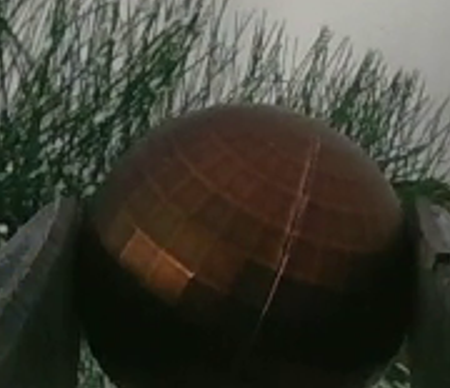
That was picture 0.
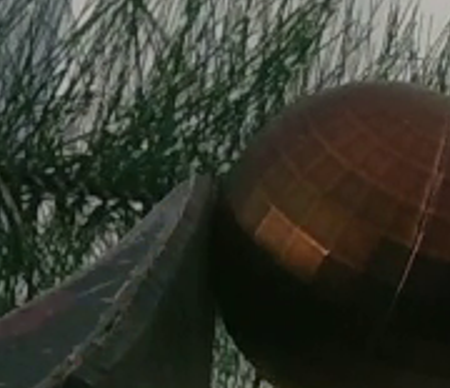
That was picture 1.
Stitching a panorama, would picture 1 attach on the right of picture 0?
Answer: No
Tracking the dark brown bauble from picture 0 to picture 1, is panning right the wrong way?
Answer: No
